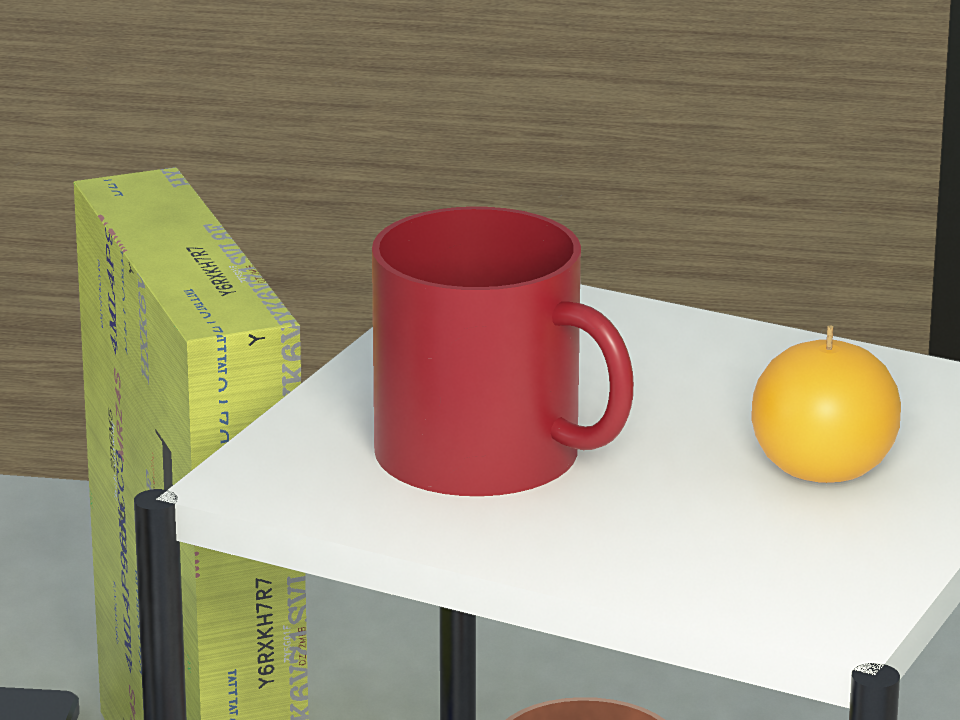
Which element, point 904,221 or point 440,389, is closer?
point 440,389

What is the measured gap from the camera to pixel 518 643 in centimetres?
195.8

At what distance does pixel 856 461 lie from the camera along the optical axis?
57.48 inches

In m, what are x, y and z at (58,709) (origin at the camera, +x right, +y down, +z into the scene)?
(-0.223, 0.185, 1.869)

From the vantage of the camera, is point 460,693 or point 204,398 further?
point 460,693

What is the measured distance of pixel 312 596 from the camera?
200.5cm

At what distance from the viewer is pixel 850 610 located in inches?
54.58

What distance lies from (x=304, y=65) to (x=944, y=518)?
3623 mm

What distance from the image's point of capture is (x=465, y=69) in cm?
500.6

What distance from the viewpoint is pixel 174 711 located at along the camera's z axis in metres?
1.505

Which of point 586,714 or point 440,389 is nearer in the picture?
point 440,389

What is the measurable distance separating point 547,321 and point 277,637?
0.952ft

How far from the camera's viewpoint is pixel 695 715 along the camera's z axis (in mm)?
1889

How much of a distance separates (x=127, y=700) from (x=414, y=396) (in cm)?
42.2

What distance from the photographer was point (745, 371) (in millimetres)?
1582

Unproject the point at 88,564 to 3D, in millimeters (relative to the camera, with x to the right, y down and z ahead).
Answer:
(-226, 118, 2039)

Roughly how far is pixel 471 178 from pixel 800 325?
60.4cm

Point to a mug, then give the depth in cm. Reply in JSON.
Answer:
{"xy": [485, 352], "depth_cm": 144.4}
